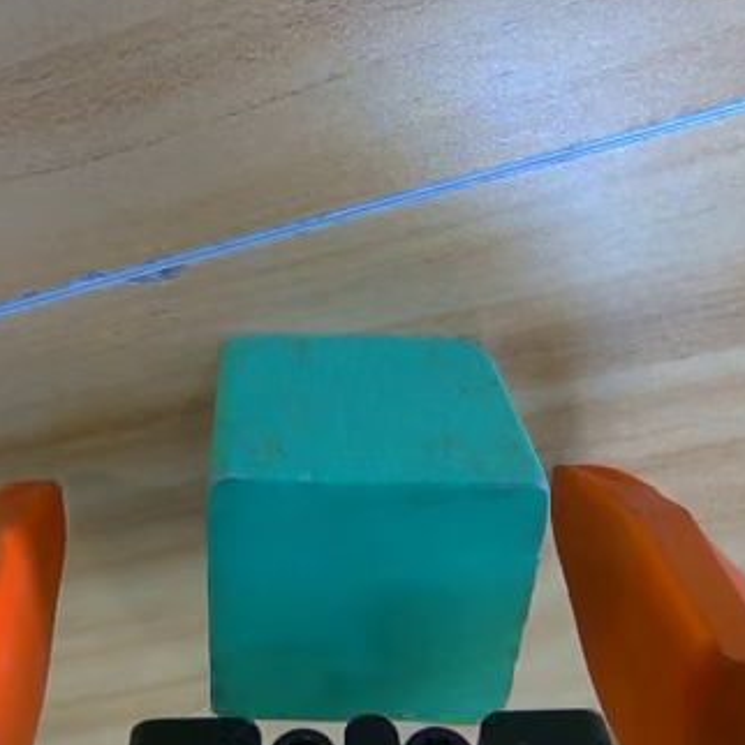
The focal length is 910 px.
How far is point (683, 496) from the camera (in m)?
0.153
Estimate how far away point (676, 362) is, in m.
0.140
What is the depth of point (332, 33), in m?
0.116
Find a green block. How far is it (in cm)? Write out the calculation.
Position in the image: (380, 484)
Edge pixels: (209, 526), (542, 531)
Apparent size = √((542 − 209)² + (531 − 526)²) = 333 px
Actual size ≈ 3.8 cm
Distance = focal length × actual size / apparent size = 910 × 3.8 / 333 = 10.4 cm
